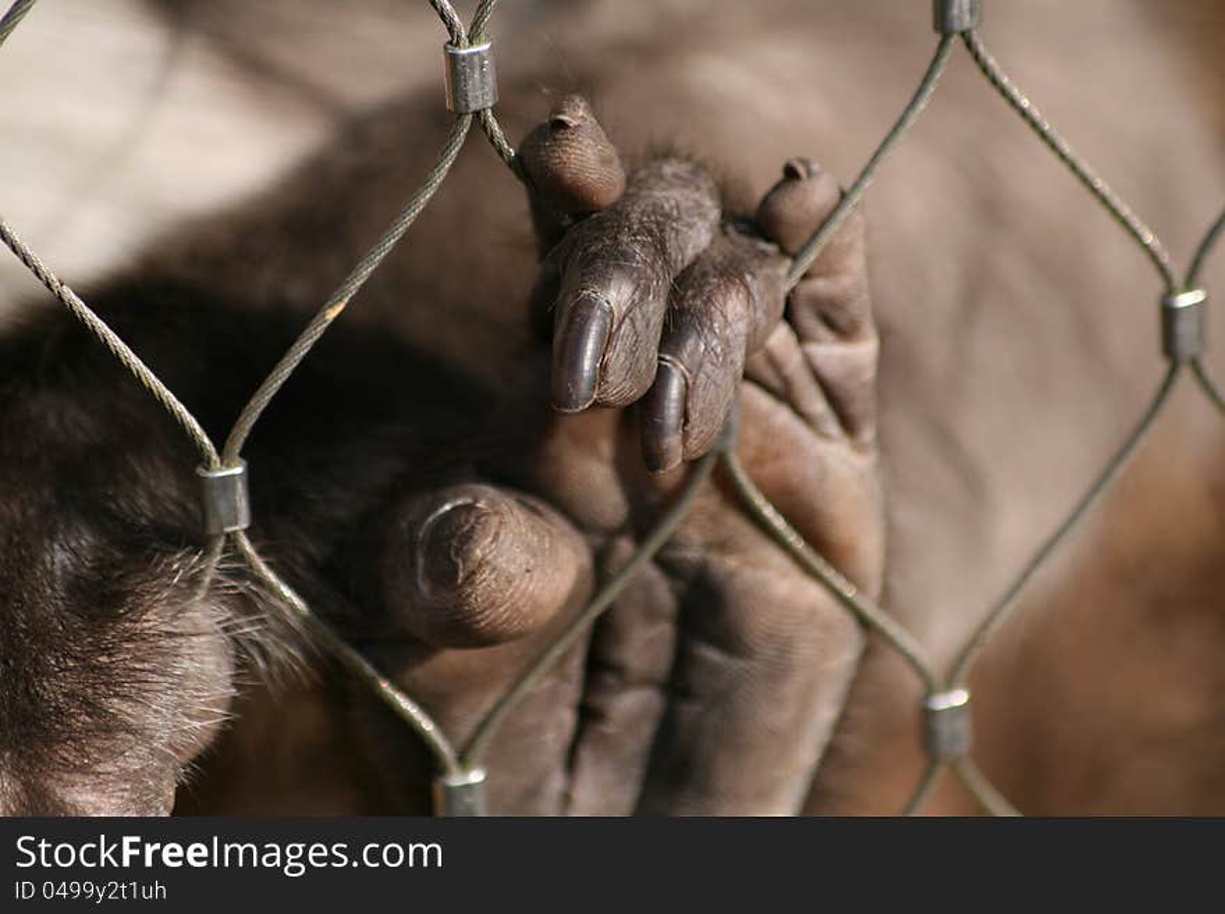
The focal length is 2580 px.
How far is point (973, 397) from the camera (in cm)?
47.6
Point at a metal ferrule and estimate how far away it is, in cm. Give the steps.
Location: (1183, 324)
Edge pixels: (1178, 361), (1188, 290)
Size in pixels = √((1188 − 1178)² + (361 − 290)²) = 72 px
True size ≈ 1.2 cm
Depth = focal length × true size / size in pixels = 2580 × 1.2 / 72 = 43.0 cm
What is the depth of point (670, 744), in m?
0.431
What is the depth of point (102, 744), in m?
0.391
